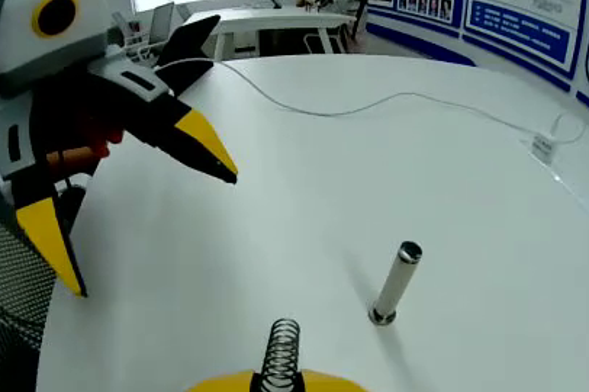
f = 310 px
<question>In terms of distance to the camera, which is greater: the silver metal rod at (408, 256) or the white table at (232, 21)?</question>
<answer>The white table is the more distant one.</answer>
